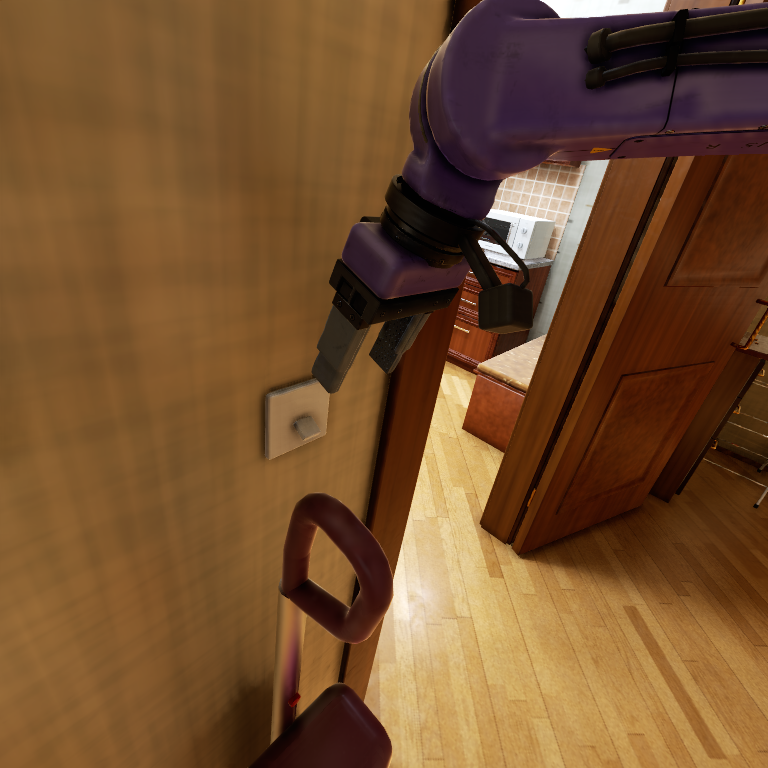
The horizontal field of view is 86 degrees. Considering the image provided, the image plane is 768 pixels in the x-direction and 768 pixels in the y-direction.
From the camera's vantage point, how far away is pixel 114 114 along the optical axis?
9.05 inches

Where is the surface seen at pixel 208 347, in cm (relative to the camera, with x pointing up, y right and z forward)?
(3.0, -14.3, 33.3)

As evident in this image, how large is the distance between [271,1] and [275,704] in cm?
73.2

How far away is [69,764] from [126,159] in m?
0.574

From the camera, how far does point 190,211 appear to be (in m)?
0.280

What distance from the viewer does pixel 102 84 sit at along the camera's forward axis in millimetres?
221

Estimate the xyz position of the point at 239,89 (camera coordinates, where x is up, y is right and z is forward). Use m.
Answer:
(0.195, -0.096, 0.271)

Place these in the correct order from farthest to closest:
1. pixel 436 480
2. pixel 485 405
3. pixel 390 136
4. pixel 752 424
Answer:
pixel 752 424 > pixel 485 405 > pixel 436 480 > pixel 390 136

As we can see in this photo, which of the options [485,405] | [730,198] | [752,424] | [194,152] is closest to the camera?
[194,152]

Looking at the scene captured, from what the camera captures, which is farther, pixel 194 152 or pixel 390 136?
pixel 390 136

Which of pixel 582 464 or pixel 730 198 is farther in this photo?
pixel 582 464

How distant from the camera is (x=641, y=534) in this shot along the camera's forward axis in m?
1.930

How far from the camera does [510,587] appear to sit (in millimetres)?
1573

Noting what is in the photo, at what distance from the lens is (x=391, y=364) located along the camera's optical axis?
14.96 inches

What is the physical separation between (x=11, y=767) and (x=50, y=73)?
0.550 meters

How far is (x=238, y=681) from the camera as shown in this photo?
59.4 centimetres

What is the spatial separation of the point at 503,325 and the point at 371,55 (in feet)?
0.868

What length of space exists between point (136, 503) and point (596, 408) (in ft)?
4.631

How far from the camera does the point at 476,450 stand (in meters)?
2.332

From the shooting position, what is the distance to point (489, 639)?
138.3 cm

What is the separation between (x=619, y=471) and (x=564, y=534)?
1.204 ft

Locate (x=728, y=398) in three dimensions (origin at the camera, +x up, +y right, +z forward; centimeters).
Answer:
(-6.7, 158.1, 187.5)
